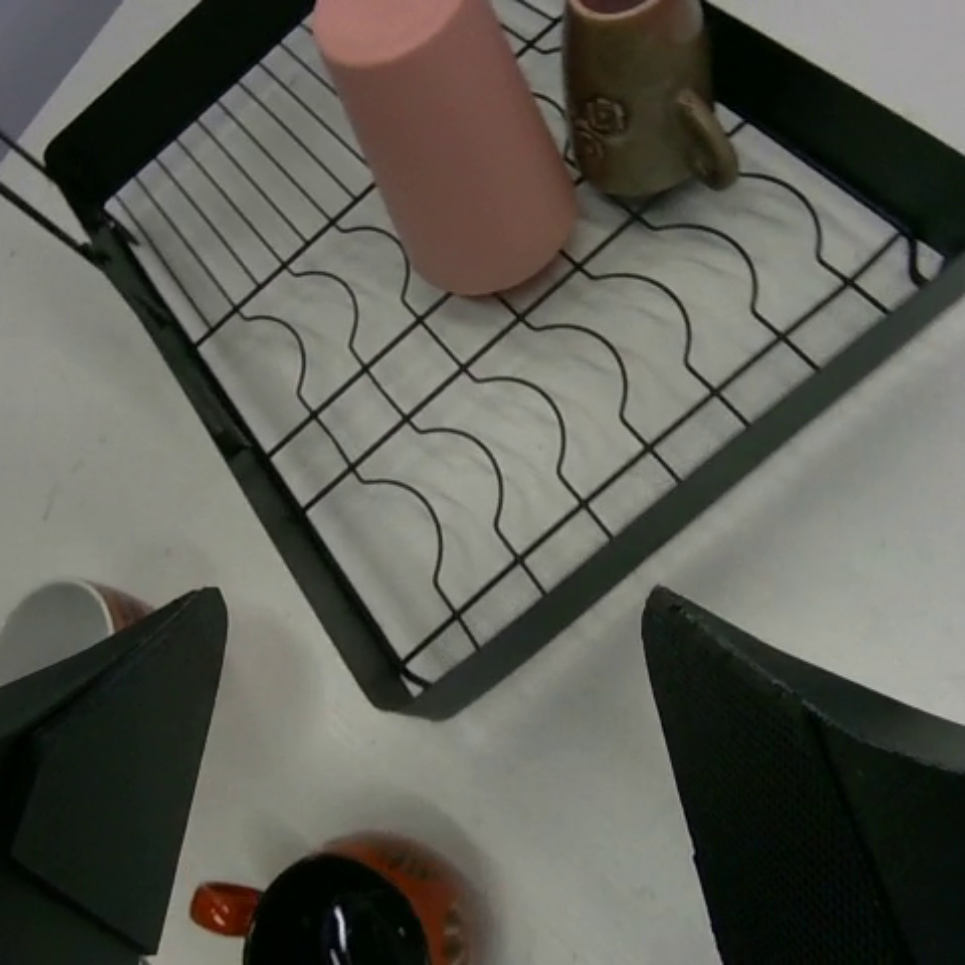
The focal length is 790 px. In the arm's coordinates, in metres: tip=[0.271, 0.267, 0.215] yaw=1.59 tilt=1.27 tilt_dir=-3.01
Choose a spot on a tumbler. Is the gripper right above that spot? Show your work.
Tumbler: at (449, 141)
Spot straight below the gripper: (608, 702)
Gap right in the image ≈ -0.021 m
Gap up in the image ≈ 0.187 m
Image right, in the arm's axes = (cos(yaw), sin(yaw)) = (cos(1.59), sin(1.59)) = (-0.019, 1.000)
Image up, in the arm's axes = (-sin(yaw), cos(yaw)) = (-1.000, -0.019)
Move = gap right * image right + gap up * image up = -0.021 * (-0.019, 1.000) + 0.187 * (-1.000, -0.019) = (-0.187, -0.025) m
Goal = tip + move = (0.271, 0.267) + (-0.187, -0.025) = (0.084, 0.242) m
Length of the move = sqrt((-0.187)^2 + (-0.025)^2) = 0.189 m
Lined up (within 0.02 m)? 0.189 >= 0.02, so no
